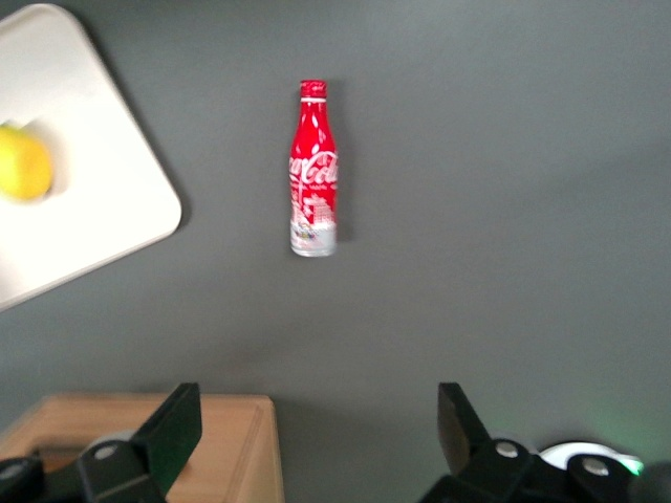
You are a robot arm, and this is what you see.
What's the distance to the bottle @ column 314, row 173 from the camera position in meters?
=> 0.411 m.
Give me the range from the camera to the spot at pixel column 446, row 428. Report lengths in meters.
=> 0.127 m.
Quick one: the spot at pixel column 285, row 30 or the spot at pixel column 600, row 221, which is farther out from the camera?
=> The spot at pixel column 600, row 221.
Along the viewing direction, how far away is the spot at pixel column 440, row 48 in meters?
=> 0.417 m.
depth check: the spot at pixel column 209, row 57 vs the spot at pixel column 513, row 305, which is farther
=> The spot at pixel column 513, row 305.
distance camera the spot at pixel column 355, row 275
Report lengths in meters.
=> 0.502 m.
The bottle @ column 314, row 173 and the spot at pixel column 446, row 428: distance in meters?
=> 0.321 m.
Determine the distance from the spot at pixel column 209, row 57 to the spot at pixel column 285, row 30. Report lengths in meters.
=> 0.085 m.
